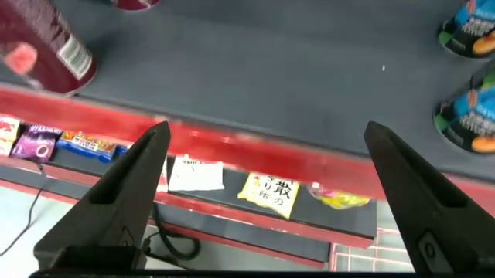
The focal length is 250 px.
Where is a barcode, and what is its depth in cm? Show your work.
Position in the image: (74, 56)
Endpoints: (66, 65), (84, 49)
Apparent span = sqrt((84 - 66)^2 + (65 - 49)^2) = 24 px
Real span: about 2.3 cm
Distance = focal length * real span / apparent span = 250 * 2.3 / 24 = 24.0 cm
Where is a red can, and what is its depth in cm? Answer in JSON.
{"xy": [43, 53], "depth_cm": 21.0}
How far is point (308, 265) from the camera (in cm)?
93.2
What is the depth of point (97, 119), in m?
0.259
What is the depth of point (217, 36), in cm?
29.3
